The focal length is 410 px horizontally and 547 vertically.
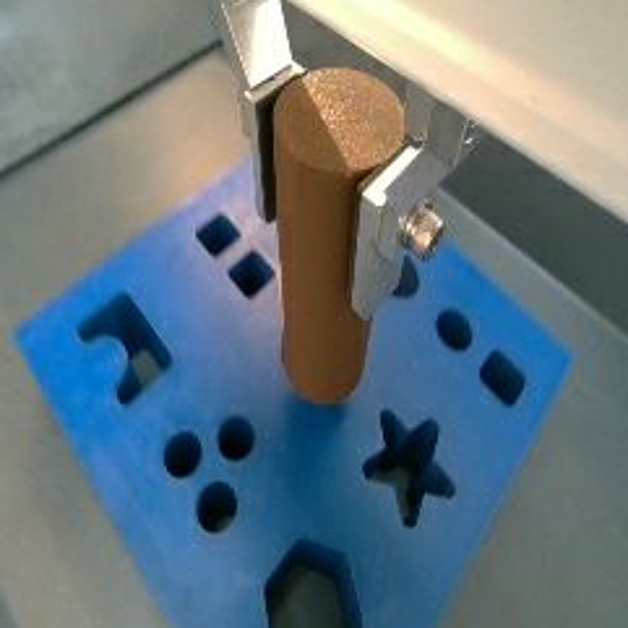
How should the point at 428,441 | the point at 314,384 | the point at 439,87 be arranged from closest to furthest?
the point at 439,87
the point at 314,384
the point at 428,441

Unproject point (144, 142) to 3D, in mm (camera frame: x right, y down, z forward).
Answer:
(-154, -117, 365)

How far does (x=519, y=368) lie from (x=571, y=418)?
0.081 meters

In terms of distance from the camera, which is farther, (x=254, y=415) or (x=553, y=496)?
(x=553, y=496)

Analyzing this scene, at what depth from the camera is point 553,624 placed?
22.4 centimetres

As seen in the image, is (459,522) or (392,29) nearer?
(392,29)

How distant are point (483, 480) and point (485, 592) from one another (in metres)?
0.061

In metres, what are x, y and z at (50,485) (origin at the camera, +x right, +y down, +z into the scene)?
(-0.154, 0.075, 0.231)

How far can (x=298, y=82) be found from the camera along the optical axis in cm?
13.2

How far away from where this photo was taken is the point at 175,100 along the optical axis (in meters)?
0.395

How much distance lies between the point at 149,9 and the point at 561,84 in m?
0.435

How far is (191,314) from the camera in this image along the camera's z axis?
9.10 inches

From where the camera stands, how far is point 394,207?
4.34 inches

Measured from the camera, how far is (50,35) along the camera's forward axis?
1.142ft

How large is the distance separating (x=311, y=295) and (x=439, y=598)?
11.9 centimetres

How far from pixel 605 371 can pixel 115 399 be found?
33.0 cm

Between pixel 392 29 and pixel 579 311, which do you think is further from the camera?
pixel 579 311

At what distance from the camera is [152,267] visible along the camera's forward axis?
9.58 inches

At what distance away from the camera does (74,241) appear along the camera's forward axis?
30.9cm

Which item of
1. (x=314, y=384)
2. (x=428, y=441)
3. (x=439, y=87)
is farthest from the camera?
(x=428, y=441)

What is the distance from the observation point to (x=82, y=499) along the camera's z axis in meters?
0.230

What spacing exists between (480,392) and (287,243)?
0.469 ft

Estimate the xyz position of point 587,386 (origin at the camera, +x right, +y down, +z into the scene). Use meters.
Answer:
(0.196, 0.039, 0.293)
